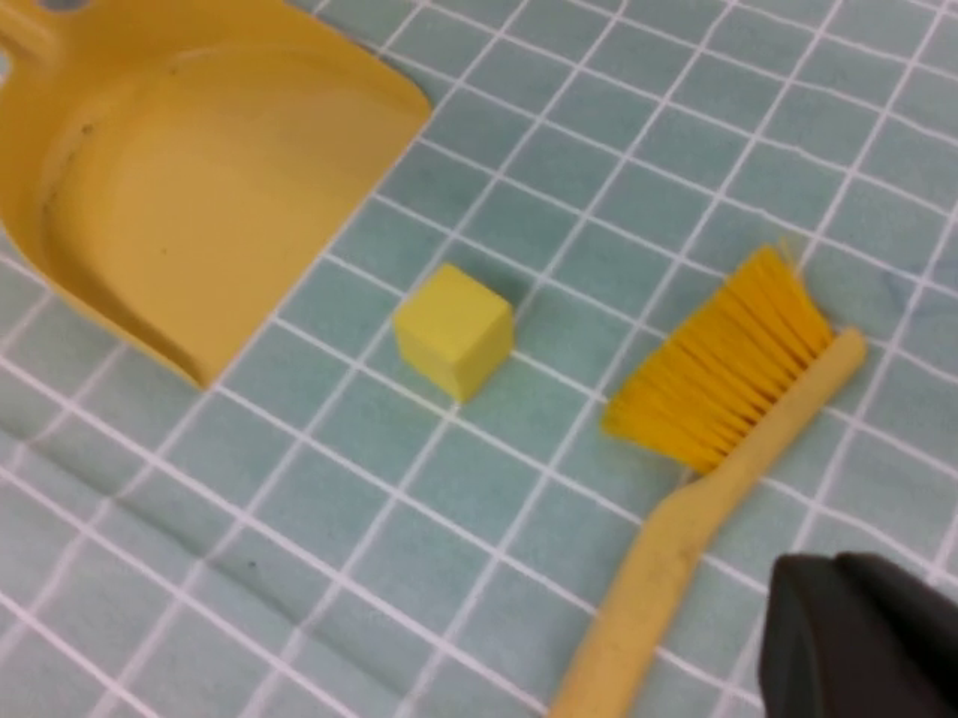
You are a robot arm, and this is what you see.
With a horizontal ruler's zero at the left edge of the photo, which has the smaller reading, the dustpan or the block located at (454, 325)?
The dustpan
For the longest reach from an image edge to the dustpan, should the arm enter from the left or right edge?
Right
If the image is covered over from the top downward, is the dustpan hidden before the block located at (454, 325)?
Yes
To slip past the green tiled cloth located at (304, 539) without contact, should the gripper travel along the left or right part of the frame?
Right
